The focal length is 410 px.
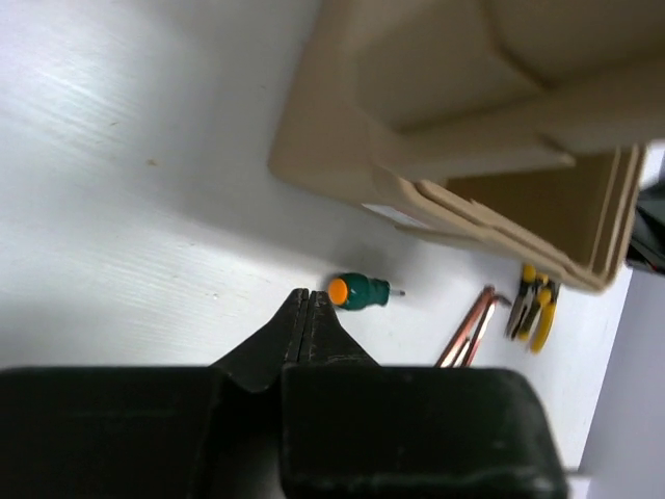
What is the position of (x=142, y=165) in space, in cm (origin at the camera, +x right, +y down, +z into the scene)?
(-12.0, -5.8, 26.8)

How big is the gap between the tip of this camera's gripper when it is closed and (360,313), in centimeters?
24.8

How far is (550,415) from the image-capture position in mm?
645

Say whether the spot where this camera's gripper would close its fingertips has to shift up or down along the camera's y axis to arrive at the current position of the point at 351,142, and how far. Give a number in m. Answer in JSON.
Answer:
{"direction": "up", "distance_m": 0.072}

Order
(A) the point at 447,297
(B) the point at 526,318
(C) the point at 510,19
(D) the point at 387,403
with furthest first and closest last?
(B) the point at 526,318, (A) the point at 447,297, (C) the point at 510,19, (D) the point at 387,403

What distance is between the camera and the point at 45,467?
0.03m

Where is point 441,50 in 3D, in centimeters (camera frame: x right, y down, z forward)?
(2.9, -5.0, 10.0)

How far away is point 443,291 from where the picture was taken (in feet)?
1.50

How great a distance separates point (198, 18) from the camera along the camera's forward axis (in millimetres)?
274

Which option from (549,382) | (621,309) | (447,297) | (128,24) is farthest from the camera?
(621,309)

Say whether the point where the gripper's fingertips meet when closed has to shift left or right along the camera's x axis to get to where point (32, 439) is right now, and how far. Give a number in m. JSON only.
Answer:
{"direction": "left", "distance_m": 0.017}

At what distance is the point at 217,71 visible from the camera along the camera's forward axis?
28.6cm

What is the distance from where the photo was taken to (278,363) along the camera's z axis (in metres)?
0.08

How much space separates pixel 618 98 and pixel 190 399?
0.09 meters

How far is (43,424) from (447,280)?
455 millimetres

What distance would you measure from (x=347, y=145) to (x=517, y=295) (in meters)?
0.43

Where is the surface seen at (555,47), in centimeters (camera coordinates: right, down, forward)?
(4.7, -4.2, 8.1)

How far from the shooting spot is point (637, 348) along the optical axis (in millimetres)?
763

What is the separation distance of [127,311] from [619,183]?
0.36 m

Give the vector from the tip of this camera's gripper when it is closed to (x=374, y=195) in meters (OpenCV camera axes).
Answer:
(0.033, -0.049, 0.078)

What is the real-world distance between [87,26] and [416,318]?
37.1cm

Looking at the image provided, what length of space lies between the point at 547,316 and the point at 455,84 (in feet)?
1.86

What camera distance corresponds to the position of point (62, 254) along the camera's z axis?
249 mm

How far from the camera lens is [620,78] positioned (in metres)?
0.08

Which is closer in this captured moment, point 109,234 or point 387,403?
point 387,403

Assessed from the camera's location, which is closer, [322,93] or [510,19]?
[510,19]

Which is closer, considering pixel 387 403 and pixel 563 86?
pixel 387 403
